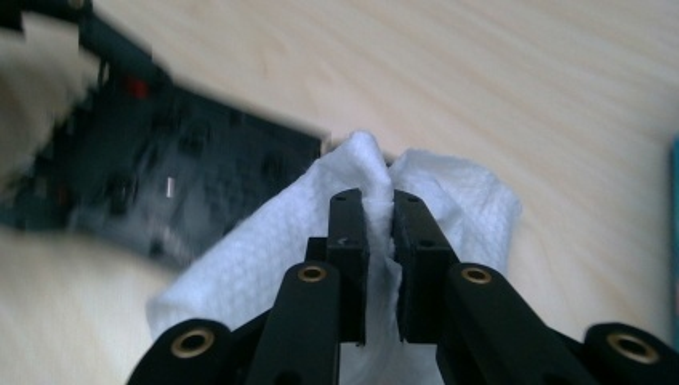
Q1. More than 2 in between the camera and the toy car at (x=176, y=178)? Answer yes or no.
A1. yes

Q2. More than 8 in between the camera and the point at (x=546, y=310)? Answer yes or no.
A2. no

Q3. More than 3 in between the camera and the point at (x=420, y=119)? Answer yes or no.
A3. yes

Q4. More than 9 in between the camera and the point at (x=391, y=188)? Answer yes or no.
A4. no

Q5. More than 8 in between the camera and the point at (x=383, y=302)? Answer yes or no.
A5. no

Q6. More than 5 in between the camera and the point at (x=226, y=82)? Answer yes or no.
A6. yes

